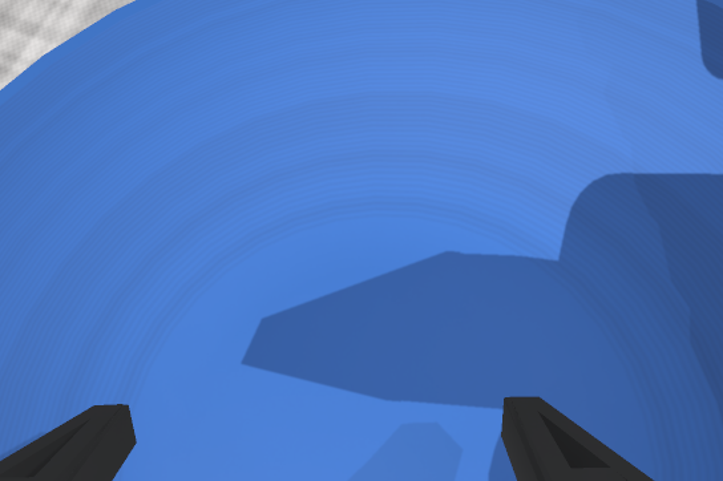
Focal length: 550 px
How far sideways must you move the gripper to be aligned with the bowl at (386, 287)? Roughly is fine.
0.01 m right

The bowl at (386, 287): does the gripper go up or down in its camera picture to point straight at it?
Up

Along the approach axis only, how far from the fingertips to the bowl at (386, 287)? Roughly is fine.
Approximately 0.03 m

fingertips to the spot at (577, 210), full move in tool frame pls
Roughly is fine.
0.05 m right / 0.03 m up / 0.03 m forward

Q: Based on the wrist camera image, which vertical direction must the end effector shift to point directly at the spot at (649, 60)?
Up

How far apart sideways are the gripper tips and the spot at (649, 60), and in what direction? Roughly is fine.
0.06 m right

